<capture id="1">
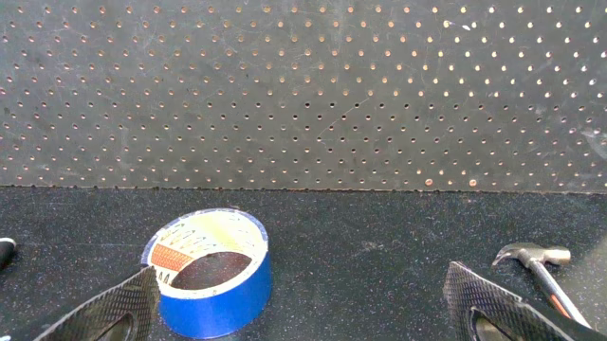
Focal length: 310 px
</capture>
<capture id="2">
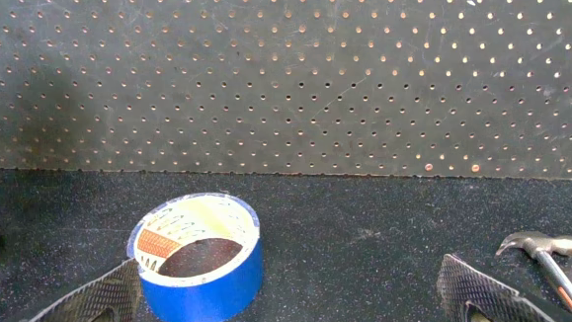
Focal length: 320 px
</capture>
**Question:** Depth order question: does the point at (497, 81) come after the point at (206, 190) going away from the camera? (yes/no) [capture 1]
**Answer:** no

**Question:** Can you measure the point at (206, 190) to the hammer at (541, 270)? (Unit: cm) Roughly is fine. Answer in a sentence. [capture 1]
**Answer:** Measured in 3D, the distance from the point at (206, 190) to the hammer at (541, 270) is 34 centimeters.

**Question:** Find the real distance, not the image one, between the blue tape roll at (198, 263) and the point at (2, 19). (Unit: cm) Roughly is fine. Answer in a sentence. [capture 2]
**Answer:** The direct distance between the blue tape roll at (198, 263) and the point at (2, 19) works out to 30 centimeters.

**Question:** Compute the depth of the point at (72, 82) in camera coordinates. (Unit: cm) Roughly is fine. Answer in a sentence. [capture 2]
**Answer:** The distance between the lens and the point at (72, 82) is 34 centimeters.

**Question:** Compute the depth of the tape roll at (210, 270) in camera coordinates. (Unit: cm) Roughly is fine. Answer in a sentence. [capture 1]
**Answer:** Relative to the camera, the tape roll at (210, 270) sits at a depth of 27 centimeters.

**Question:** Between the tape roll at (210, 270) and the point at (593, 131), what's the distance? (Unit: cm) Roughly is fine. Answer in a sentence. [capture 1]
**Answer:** Taking depth into account, the tape roll at (210, 270) and the point at (593, 131) are 41 centimeters apart.

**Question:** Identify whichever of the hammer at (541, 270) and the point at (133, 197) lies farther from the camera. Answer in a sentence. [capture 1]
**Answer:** Comparing the point at (133, 197) and the hammer at (541, 270), the more distant object is the point at (133, 197).

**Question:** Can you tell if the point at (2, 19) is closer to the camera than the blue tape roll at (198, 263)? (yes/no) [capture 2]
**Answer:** no

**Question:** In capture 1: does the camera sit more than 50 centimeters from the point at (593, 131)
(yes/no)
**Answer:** no

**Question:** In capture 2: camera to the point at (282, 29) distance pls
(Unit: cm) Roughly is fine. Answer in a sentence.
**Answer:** From the lens, the point at (282, 29) is about 30 centimeters away.

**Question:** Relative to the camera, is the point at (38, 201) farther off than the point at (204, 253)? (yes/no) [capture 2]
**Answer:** yes

